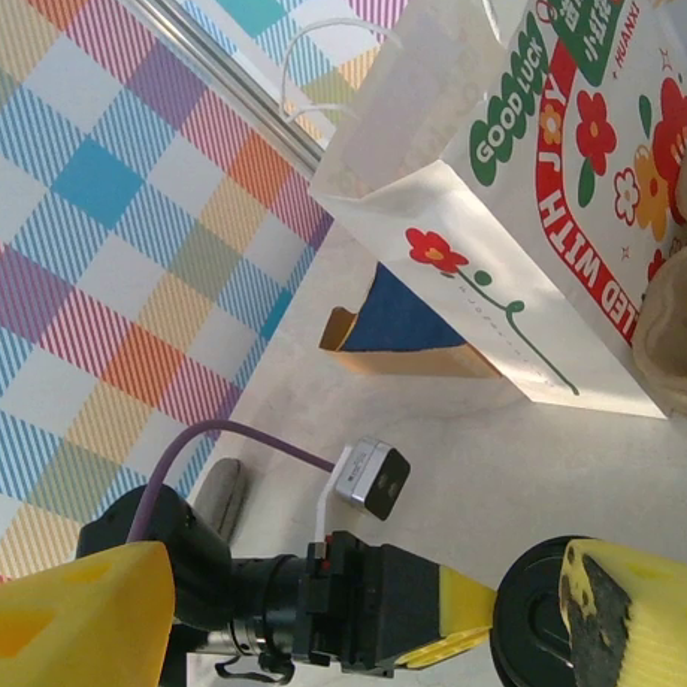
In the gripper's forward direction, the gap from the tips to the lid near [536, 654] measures 11.7 centimetres.
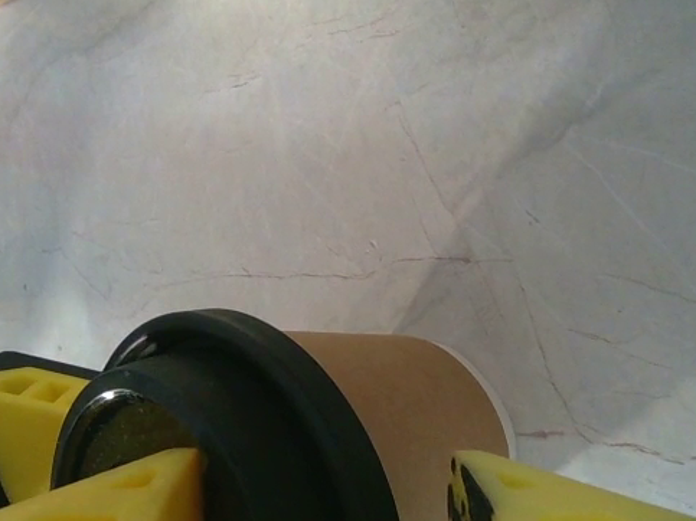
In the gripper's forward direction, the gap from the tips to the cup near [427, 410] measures 3.1 centimetres.
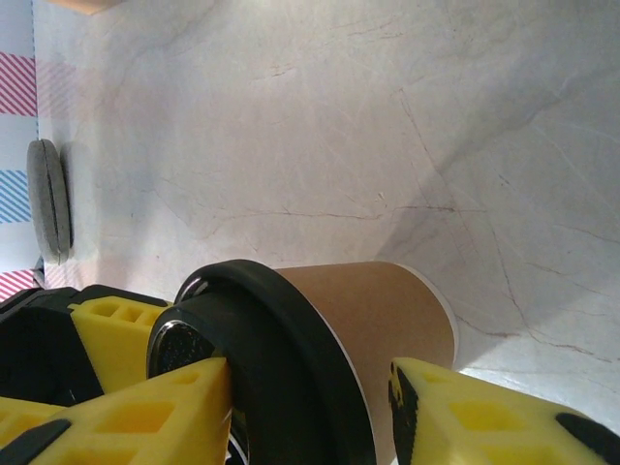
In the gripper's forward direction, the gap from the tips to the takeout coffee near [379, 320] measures 3.1 centimetres.
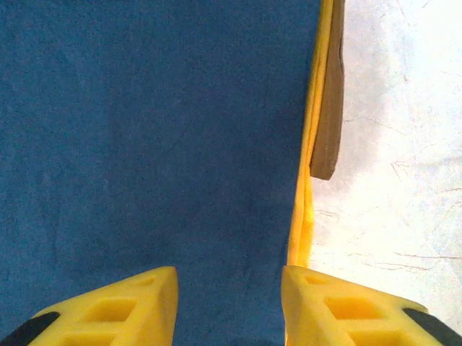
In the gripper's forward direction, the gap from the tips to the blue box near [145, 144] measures 1.7 centimetres.
